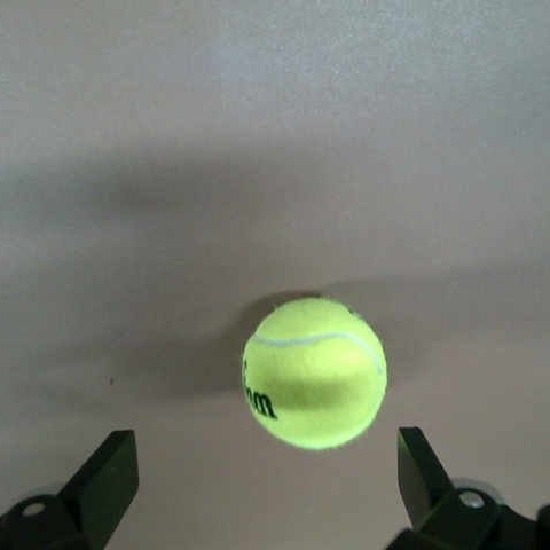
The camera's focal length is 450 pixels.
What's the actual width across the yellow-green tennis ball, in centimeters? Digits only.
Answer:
6.3
